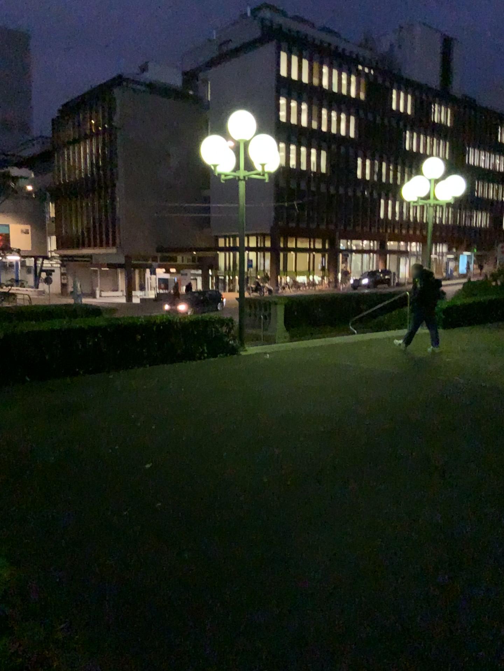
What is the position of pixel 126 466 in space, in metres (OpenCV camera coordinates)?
(-0.98, 1.09, 4.39)

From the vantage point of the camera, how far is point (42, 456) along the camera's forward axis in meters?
4.61

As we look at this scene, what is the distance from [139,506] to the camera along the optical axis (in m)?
3.69

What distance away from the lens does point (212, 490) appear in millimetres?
3951

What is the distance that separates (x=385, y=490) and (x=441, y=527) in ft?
1.95

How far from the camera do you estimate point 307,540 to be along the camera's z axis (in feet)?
10.6

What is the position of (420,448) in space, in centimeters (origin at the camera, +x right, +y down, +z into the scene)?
(148, 105, 486)

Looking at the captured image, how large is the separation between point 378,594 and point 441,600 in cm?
30

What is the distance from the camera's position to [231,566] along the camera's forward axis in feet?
9.70

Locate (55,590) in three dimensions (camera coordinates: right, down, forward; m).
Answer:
(-0.96, 1.29, 2.74)

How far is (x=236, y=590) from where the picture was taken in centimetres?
275

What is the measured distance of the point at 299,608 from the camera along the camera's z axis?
102 inches

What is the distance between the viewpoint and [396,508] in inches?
144

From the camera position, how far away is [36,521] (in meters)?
3.48
